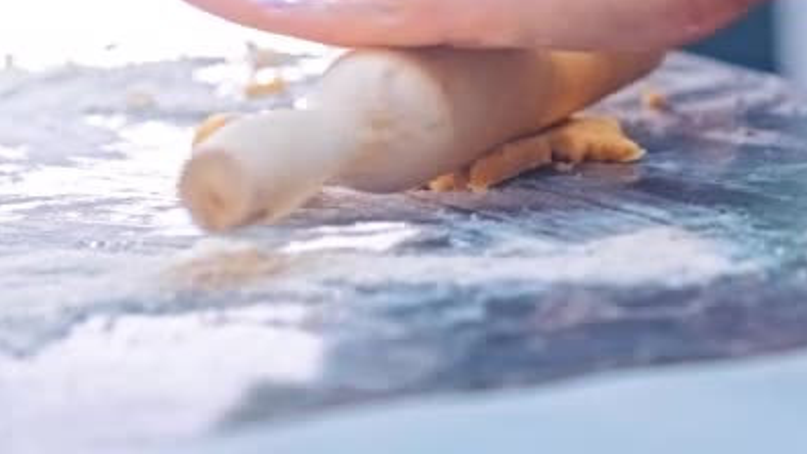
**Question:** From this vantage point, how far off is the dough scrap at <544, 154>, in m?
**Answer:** ~1.022 meters

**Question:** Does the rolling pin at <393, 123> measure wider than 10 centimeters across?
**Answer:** nope

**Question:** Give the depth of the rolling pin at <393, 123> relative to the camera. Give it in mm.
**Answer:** ~938 millimeters

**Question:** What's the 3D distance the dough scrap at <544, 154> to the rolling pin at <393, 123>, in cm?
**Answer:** ~9.7 centimeters

